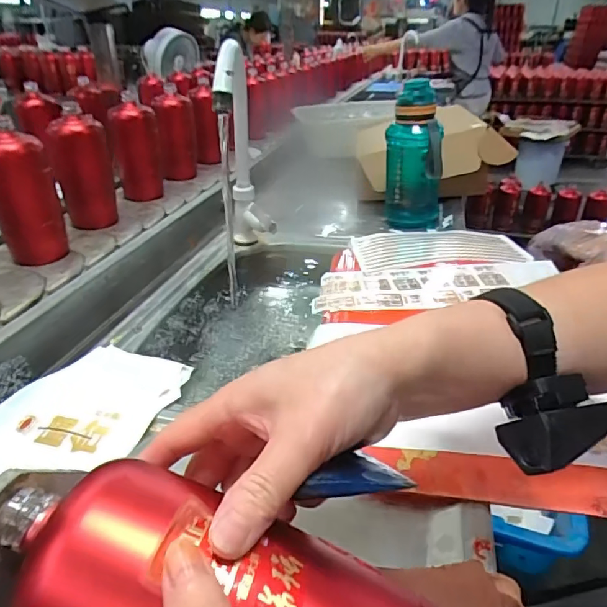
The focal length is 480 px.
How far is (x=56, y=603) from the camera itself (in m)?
0.182

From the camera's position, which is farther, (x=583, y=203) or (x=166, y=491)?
(x=583, y=203)

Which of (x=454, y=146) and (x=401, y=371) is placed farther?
(x=454, y=146)

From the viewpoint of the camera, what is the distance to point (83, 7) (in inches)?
33.29

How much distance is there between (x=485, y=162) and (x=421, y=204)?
7.21 inches

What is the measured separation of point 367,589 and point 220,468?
0.322 feet

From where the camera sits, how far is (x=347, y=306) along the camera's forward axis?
58.6 cm

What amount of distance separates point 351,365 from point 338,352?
0.010m

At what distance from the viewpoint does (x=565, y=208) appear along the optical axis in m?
2.000

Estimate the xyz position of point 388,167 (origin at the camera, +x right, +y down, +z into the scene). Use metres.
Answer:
(0.148, -0.236, 0.830)

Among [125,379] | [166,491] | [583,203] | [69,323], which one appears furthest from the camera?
[583,203]

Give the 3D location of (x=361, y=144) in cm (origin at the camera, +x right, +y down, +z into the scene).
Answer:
(15.7, -43.1, 130.0)

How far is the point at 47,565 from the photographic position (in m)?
0.188

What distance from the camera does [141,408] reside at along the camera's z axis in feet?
1.458

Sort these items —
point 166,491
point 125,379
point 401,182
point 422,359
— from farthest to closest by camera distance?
point 401,182 > point 125,379 > point 422,359 > point 166,491

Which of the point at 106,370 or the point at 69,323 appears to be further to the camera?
the point at 69,323

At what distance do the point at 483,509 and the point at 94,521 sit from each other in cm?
25.9

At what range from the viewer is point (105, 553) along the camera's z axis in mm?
193

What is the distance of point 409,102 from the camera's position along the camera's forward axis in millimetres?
772

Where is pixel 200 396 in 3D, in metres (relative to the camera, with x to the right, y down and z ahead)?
(-0.103, 0.093, 0.480)

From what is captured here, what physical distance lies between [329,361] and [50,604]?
14.7 centimetres

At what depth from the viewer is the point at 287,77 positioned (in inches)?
58.15

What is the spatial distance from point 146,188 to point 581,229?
127.7cm
